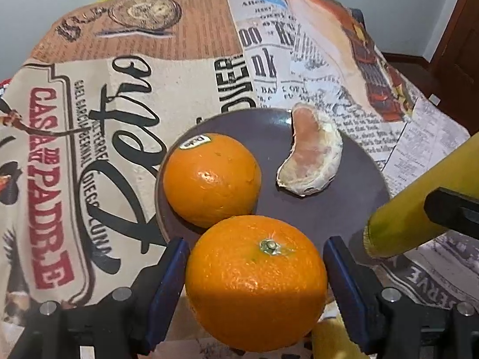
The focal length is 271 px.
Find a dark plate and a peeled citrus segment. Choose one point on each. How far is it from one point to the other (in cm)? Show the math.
Dark plate: at (354, 196), depth ≈ 22.5 cm
Peeled citrus segment: at (312, 157), depth ≈ 22.9 cm
Offset in the image plane ≈ 5.1 cm
Depth offset = 22.9 − 22.5 = 0.4 cm
Straight-line distance = √(offset in the image plane² + depth offset²) = √(5.1² + 0.4²) = 5.1 cm
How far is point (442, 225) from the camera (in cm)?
10.7
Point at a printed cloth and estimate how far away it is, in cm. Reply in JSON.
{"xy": [82, 135], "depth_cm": 23.8}
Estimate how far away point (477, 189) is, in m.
0.100
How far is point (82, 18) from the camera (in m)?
0.313
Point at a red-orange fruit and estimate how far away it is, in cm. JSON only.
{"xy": [256, 299], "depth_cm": 8.9}
